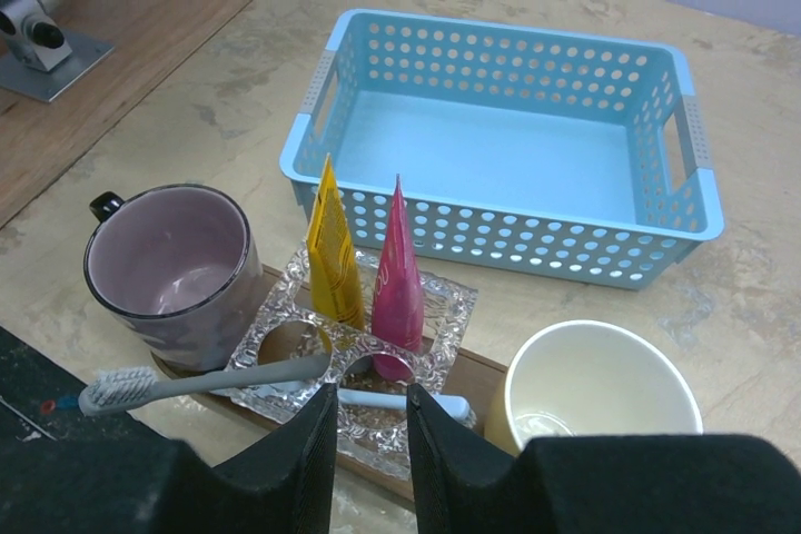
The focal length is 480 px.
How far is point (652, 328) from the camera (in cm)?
36.0
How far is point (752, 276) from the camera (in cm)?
38.4
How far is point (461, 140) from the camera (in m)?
0.459
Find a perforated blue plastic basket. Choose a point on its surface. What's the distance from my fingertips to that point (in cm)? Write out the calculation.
Where the fingertips would meet: at (372, 392), depth ≈ 14.6 cm
Perforated blue plastic basket: at (514, 116), depth ≈ 47.6 cm
Ahead = object depth − fingertip depth = 47.6 − 14.6 = 33.0 cm
Right of the fingertips ≈ 13.5 cm
Down from the fingertips ≈ -19.1 cm
Total distance = √(ahead² + right² + down²) = √(33.0² + 13.5² + (-19.1)²) = 40.4 cm
